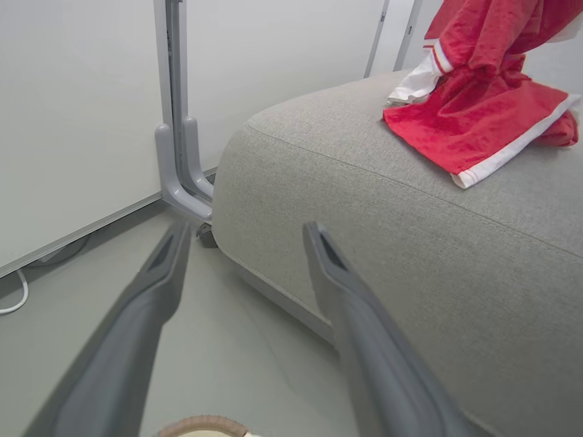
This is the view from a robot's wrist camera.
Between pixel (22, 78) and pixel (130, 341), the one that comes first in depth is pixel (130, 341).
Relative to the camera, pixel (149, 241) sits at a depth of 665 millimetres.
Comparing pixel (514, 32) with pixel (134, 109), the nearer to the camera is pixel (514, 32).
